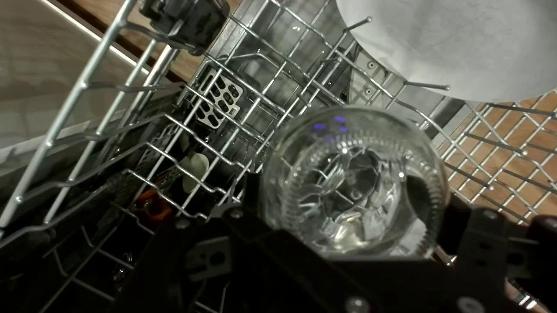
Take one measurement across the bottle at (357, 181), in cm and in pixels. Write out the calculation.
True span: about 7.8 cm
Opposite edges: (260, 178), (447, 184)
Span in the image = sqrt((447 - 260)^2 + (184 - 178)^2) = 187 px
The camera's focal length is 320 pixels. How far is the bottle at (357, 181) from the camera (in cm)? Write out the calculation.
Depth = focal length * true span / span in the image = 320 * 7.8 / 187 = 13.3 cm
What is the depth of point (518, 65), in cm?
25.3
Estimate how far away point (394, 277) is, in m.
0.090
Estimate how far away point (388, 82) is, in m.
0.375
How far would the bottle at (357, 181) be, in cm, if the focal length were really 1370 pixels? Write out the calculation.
Depth = focal length * true span / span in the image = 1370 * 7.8 / 187 = 57.1 cm
